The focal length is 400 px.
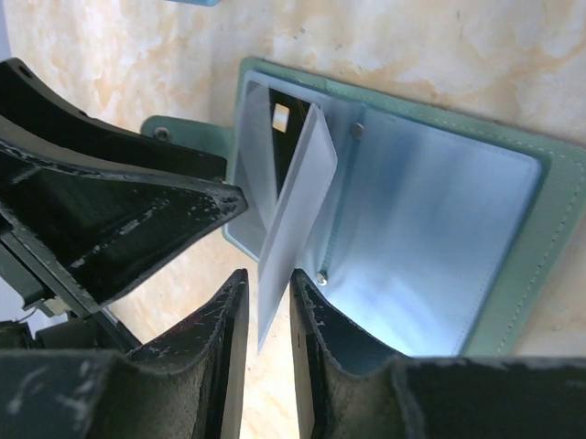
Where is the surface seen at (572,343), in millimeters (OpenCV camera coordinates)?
(87, 38, 124)

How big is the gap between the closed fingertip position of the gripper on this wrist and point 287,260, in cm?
1.5

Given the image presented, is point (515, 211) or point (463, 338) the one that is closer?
point (515, 211)

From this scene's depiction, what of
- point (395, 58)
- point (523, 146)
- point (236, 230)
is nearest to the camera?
point (523, 146)

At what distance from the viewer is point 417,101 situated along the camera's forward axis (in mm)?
144

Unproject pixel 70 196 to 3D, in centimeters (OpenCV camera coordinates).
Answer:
(-8.7, -0.9, 15.2)

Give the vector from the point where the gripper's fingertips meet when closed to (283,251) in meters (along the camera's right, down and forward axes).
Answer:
(0.005, -0.009, 0.013)

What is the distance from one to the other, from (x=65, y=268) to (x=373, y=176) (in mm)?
129

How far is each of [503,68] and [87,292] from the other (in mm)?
173

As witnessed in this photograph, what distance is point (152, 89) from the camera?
0.908 ft

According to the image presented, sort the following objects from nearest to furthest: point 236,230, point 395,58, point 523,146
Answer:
point 523,146
point 395,58
point 236,230

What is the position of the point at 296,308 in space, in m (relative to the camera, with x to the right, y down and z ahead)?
(0.001, 0.028, 0.124)

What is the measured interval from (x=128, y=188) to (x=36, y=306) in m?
0.066

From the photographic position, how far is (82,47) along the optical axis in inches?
13.89

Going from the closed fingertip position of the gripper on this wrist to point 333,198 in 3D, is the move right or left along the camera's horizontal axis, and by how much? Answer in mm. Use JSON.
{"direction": "right", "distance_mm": 27}

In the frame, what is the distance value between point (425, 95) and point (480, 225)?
0.161 ft

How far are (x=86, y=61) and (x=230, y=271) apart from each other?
252mm

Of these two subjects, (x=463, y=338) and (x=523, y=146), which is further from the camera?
(x=463, y=338)

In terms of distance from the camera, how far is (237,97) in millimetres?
211

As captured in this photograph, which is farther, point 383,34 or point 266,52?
point 266,52

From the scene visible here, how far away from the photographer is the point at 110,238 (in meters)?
0.163

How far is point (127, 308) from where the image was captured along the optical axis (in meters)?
0.407

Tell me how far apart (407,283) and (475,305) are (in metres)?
0.027

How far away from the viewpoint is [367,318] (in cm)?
17.9

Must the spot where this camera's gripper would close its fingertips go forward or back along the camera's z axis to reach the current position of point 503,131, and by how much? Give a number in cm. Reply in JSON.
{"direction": "back", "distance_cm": 2.3}

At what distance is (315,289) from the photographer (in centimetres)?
12.1

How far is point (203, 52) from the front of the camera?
0.226m
